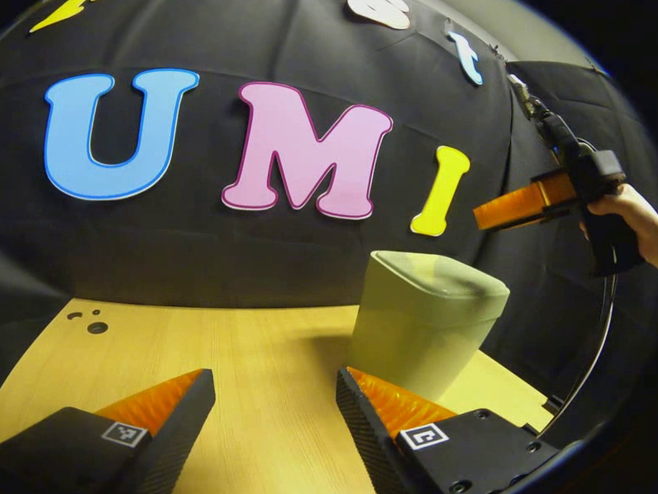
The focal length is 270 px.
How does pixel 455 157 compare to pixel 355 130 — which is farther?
pixel 455 157

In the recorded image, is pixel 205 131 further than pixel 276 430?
Yes

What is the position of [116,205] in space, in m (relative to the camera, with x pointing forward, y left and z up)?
(0.372, 0.390, 0.095)

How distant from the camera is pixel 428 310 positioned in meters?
0.310

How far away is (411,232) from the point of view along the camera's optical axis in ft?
2.361

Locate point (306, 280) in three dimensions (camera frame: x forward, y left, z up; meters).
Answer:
(0.653, 0.056, -0.094)

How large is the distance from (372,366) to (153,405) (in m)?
0.381

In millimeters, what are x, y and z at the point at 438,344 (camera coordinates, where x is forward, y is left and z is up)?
(328, -161, -150)

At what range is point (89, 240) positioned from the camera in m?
0.370

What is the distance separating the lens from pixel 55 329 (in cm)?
30.5

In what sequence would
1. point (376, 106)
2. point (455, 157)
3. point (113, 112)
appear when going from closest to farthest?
point (113, 112) < point (376, 106) < point (455, 157)

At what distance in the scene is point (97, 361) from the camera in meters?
0.296

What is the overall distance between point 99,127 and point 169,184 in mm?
197

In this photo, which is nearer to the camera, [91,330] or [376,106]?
[91,330]

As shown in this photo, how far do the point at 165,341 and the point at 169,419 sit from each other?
1.557 ft

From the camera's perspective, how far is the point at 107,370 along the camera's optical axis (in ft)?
0.947

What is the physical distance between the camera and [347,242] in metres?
0.651

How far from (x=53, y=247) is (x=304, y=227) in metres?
0.576

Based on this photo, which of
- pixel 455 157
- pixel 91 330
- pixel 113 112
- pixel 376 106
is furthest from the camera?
pixel 455 157

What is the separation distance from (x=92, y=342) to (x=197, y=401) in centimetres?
48.3

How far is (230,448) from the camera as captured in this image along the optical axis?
0.785 feet

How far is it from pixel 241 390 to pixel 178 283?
12.02 inches

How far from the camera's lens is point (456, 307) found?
31.1 centimetres
